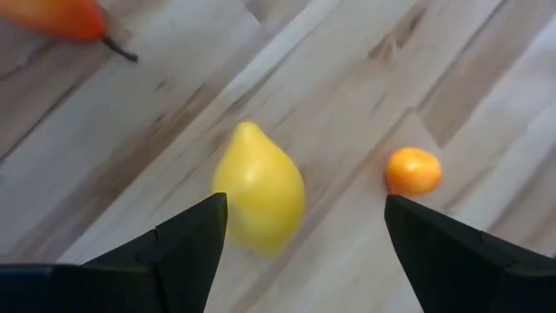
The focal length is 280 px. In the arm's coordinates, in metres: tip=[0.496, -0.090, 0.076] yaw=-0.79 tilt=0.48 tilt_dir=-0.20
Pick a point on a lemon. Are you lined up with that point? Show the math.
Lemon: pixel (258, 199)
Spot straight below the gripper: (287, 199)
Offset right in the picture ≈ -0.013 m
Offset up in the picture ≈ 0.001 m
Picture right, in the arm's axes = (cos(yaw), sin(yaw)) = (cos(-0.79), sin(-0.79)) = (0.704, -0.710)
Picture up, in the arm's axes = (-sin(yaw), cos(yaw)) = (0.710, 0.704)
Move = offset right * picture right + offset up * picture up = -0.013 * (0.704, -0.710) + 0.001 * (0.710, 0.704) = (-0.008, 0.010) m
New position = tip + move = (0.496, -0.090) + (-0.008, 0.010) = (0.488, -0.080) m
Distance to move = sqrt((-0.008)^2 + 0.010^2) = 0.013 m
Lined up (within 0.02 m)? 0.013 < 0.02, so yes
